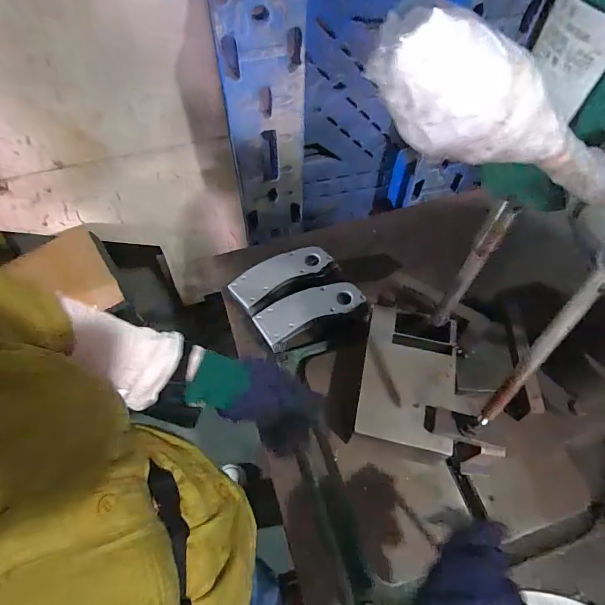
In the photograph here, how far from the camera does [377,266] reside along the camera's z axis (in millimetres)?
786

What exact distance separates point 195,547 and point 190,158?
34.50 inches

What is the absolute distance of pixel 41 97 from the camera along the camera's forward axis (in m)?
0.735

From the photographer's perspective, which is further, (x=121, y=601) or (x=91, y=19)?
(x=91, y=19)

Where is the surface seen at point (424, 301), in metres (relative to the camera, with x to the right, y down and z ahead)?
(0.172, -0.003, 0.570)

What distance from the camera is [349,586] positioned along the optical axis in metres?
0.516

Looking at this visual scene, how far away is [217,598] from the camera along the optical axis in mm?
359

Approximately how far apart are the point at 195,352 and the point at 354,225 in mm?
504

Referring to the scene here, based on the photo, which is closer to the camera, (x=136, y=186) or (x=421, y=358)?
(x=421, y=358)

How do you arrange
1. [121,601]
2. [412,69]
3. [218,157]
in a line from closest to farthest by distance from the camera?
[412,69]
[121,601]
[218,157]

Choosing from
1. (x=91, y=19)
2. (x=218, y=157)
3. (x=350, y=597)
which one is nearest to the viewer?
(x=350, y=597)

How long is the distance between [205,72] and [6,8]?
33.1cm

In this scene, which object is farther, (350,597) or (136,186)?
(136,186)

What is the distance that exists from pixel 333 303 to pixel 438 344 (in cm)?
18.2

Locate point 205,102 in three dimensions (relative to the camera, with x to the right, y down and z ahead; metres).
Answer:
(-0.211, -0.439, 0.870)

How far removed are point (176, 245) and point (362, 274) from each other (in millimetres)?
649

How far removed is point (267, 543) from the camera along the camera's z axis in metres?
1.174

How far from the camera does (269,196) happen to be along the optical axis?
0.906 metres

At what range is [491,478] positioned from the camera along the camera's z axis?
21.04 inches

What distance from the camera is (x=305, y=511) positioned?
565 millimetres

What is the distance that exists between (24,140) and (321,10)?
24.93 inches

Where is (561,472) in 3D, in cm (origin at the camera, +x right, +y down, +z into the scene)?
(34.4, 22.5, 54.5)

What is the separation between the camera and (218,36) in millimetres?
620
